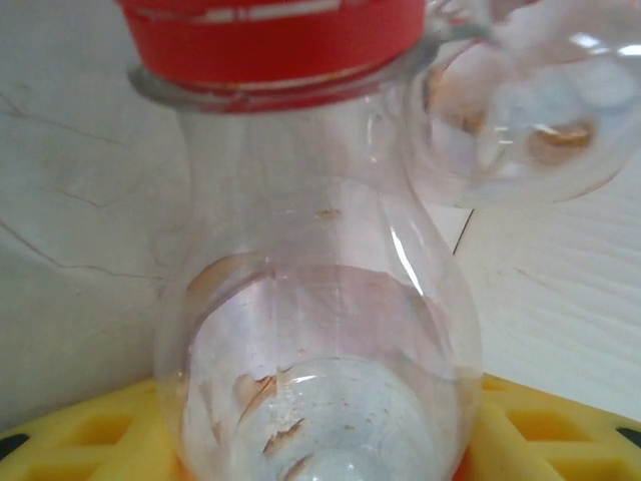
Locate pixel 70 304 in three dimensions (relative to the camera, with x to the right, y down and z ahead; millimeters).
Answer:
(-44, 11, 70)

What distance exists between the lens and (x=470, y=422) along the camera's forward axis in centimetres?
7.3

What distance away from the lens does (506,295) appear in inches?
9.78

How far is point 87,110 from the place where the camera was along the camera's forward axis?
61 mm

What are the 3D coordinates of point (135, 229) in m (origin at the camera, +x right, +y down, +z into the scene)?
(-0.034, -0.002, 0.075)

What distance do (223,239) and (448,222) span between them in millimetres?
173

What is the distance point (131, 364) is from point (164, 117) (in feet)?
0.174

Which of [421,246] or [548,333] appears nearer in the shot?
[421,246]

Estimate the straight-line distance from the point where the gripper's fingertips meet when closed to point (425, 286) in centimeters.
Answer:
15.7

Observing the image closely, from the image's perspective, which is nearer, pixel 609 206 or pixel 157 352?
pixel 157 352

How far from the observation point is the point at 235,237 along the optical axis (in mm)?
95

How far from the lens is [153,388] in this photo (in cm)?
7.9

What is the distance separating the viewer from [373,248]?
0.151m

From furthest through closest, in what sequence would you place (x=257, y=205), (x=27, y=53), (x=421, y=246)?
(x=421, y=246), (x=257, y=205), (x=27, y=53)

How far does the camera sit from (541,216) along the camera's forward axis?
0.806 ft

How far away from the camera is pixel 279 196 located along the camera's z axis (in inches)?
4.10

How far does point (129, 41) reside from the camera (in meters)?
0.062

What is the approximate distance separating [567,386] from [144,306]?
0.824ft

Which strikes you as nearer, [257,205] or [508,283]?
[257,205]

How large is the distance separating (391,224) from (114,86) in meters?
0.122

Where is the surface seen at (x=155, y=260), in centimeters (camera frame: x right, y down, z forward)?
(-3.3, 0.4, 8.1)

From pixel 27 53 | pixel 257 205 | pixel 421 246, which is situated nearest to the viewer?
pixel 27 53

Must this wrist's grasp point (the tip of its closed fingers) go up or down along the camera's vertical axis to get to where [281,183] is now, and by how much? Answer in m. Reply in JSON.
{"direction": "up", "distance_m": 0.050}

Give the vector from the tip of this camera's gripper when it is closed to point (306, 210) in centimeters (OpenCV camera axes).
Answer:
(-0.3, -4.4, 2.1)

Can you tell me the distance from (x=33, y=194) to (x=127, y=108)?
0.020 meters

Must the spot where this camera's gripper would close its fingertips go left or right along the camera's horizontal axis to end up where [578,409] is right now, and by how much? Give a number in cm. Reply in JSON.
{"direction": "right", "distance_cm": 4.6}

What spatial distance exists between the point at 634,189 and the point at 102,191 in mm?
282
